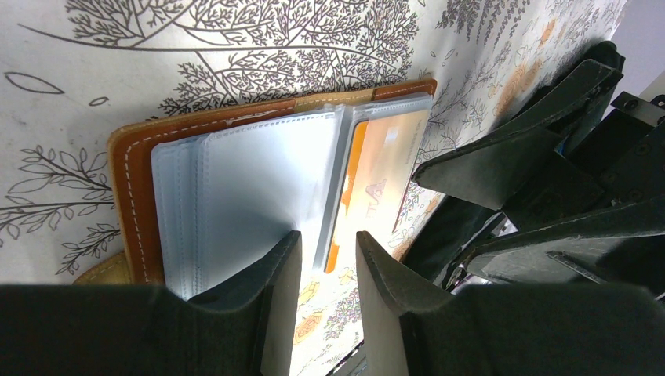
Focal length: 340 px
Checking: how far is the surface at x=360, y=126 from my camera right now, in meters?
Around 0.136 meters
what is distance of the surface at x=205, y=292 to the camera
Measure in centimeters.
Around 8.1 centimeters
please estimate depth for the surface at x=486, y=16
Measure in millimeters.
Around 190 millimeters
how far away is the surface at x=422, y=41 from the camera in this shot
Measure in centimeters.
Around 15.7 centimeters
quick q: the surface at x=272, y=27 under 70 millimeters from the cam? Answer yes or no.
No
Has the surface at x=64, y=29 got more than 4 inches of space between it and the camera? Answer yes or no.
No
